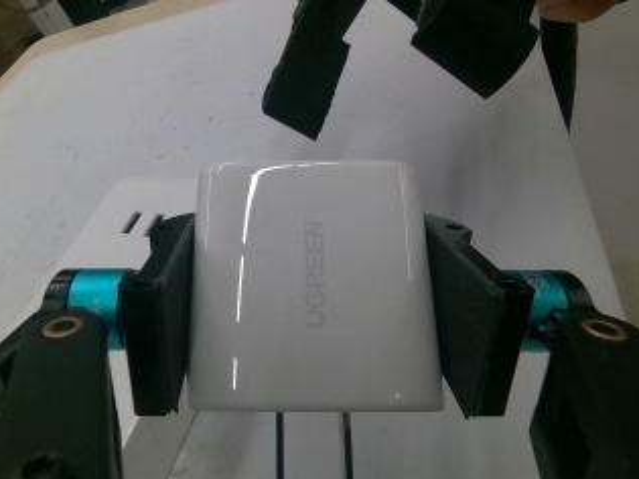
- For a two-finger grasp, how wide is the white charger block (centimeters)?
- About 4.0 cm.
